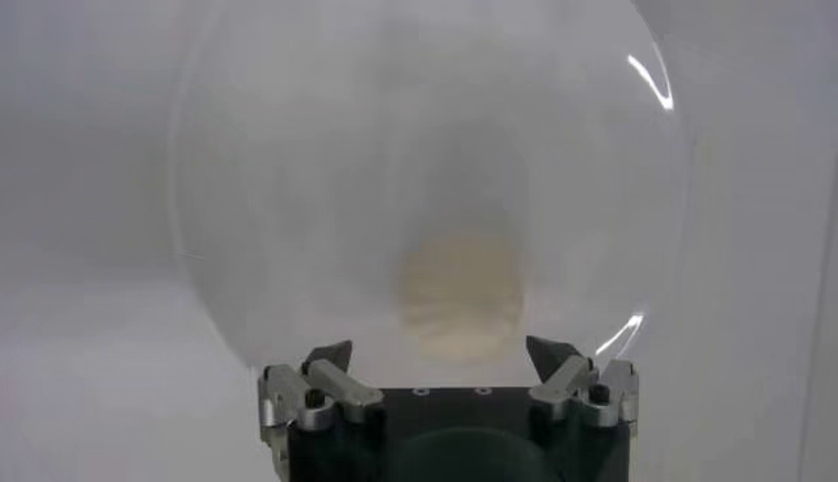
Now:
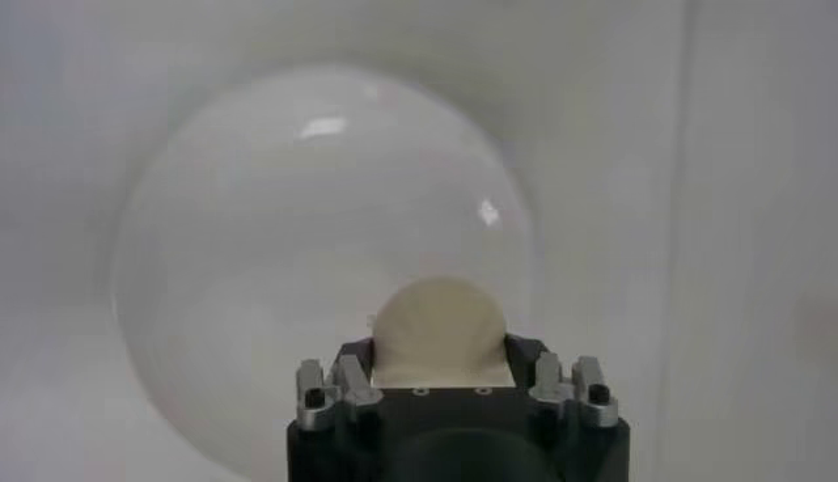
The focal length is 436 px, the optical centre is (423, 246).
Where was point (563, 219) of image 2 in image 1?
[732, 102]
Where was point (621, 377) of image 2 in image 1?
[790, 314]
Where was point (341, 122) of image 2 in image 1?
out of view
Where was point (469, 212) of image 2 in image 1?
[623, 79]
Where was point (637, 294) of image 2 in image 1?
[818, 206]
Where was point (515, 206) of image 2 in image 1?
[672, 81]
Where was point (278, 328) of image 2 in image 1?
[375, 230]
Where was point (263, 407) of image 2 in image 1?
[359, 334]
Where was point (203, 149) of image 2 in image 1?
out of view
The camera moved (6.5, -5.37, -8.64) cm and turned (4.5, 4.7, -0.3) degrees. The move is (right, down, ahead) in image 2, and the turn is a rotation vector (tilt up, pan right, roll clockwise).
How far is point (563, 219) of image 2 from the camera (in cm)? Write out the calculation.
In image 1: (732, 102)
Lens distortion: small
Corrected for the turn = (732, 102) rotated by (-4.5, -4.7, 0.3) degrees = (676, 147)
Disparity in x = 676 - 563 = 113 px
Pixels from centre = 676 - 423 = 253 px
Depth = (focal length * move right - pixels from centre * move ahead) / disparity = (436 * 6.5 - 253 * (-8.64)) / 113 = (2834 - (-2185.92)) / 113 = 5019.92 / 113 = 44.4 cm
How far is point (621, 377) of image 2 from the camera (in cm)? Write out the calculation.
In image 1: (790, 314)
Lens distortion: small
Corrected for the turn = (790, 314) rotated by (-4.5, -4.7, 0.3) degrees = (737, 346)
Disparity in x = 737 - 621 = 116 px
Pixels from centre = 737 - 423 = 314 px
Depth = (focal length * move right - pixels from centre * move ahead) / disparity = (436 * 6.5 - 314 * (-8.64)) / 116 = (2834 - (-2712.96)) / 116 = 5546.96 / 116 = 47.8 cm
